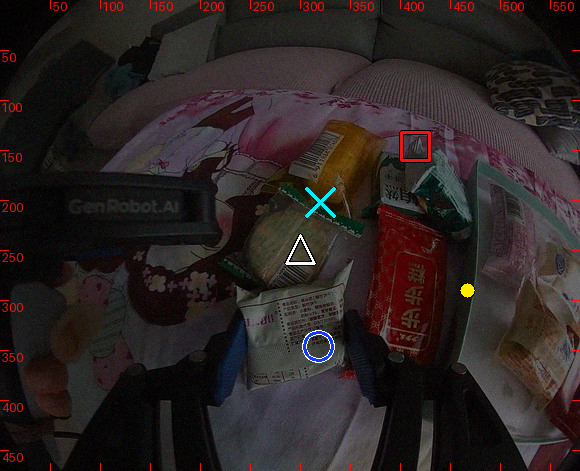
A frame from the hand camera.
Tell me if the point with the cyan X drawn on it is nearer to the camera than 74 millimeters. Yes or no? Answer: No.
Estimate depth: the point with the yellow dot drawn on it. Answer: Looks like 105 millimeters.
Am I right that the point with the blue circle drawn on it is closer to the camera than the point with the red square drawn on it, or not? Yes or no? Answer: Yes.
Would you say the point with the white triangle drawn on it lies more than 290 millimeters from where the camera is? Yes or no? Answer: No.
